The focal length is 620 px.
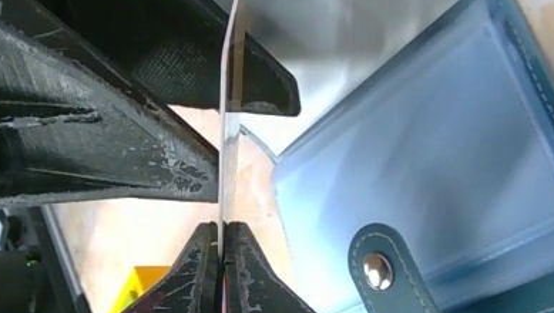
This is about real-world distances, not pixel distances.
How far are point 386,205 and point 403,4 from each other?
0.185 ft

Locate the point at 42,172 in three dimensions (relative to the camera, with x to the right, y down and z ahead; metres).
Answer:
(-0.065, 0.004, 0.165)

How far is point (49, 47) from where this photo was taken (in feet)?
0.45

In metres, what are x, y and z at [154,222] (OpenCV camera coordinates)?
(-0.064, 0.034, 0.318)

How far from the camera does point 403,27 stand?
0.17 m

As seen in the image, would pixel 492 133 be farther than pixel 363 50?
No

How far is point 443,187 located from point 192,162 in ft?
0.22

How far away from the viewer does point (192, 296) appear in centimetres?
9.6

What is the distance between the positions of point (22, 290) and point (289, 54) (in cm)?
30.8

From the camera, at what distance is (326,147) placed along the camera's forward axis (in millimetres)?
201

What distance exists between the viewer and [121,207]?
35.3cm

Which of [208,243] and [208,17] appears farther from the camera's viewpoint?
[208,17]

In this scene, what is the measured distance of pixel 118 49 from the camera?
185 mm

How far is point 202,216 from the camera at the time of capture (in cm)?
28.1

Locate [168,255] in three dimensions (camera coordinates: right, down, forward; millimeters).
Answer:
(-54, 49, 303)

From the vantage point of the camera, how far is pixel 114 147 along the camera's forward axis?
0.15 meters

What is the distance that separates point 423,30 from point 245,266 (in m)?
0.09

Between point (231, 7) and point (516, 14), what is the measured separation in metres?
0.08

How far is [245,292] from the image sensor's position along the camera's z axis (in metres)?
0.10

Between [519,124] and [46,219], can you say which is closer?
[519,124]

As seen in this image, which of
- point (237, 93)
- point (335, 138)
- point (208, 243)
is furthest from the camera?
point (335, 138)

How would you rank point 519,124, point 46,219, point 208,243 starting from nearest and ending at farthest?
point 208,243, point 519,124, point 46,219
